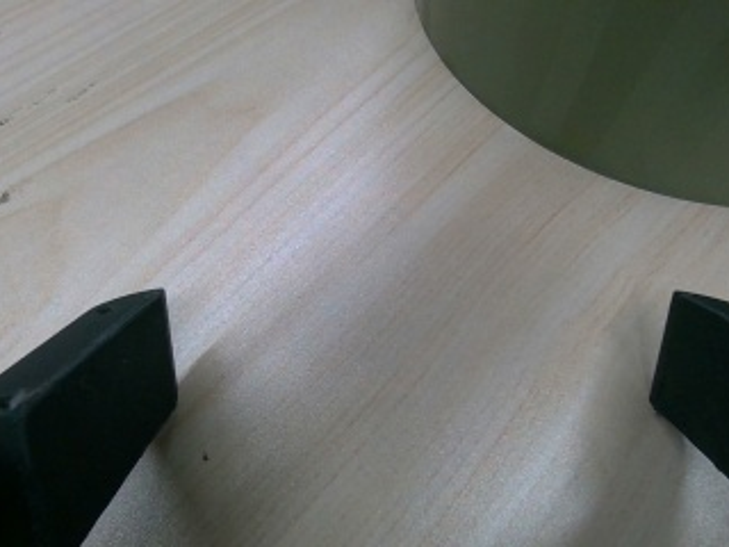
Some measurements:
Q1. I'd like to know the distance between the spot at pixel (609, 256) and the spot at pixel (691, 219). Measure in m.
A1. The vector from the spot at pixel (609, 256) to the spot at pixel (691, 219) has a length of 0.024 meters.

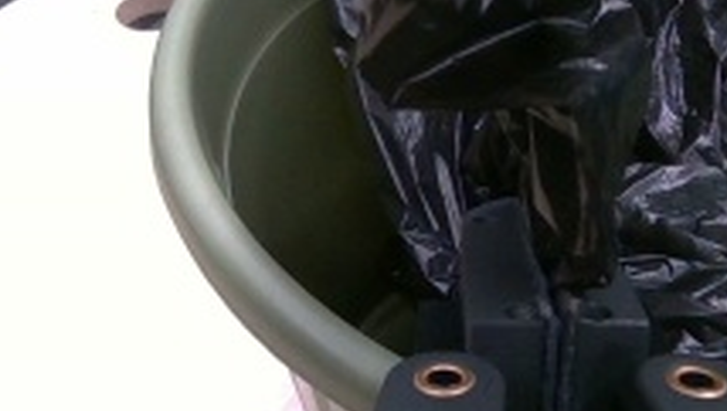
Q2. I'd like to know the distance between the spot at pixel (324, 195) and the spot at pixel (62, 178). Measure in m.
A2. The vector from the spot at pixel (324, 195) to the spot at pixel (62, 178) has a length of 0.227 meters.

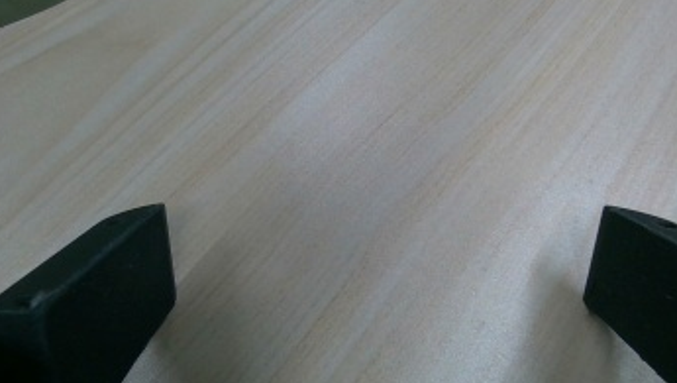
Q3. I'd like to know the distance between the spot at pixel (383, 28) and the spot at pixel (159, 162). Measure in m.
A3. The vector from the spot at pixel (383, 28) to the spot at pixel (159, 162) has a length of 0.078 meters.

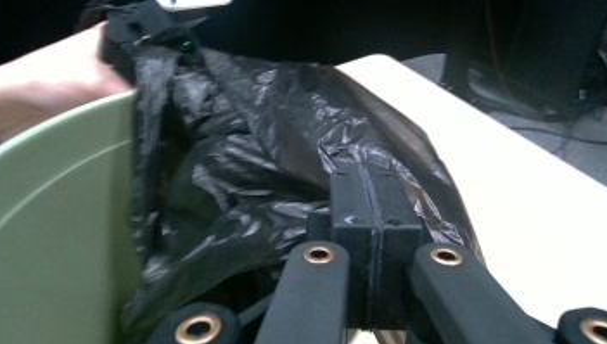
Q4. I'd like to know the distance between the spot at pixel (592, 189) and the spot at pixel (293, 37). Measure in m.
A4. The vector from the spot at pixel (592, 189) to the spot at pixel (293, 37) has a length of 1.061 meters.

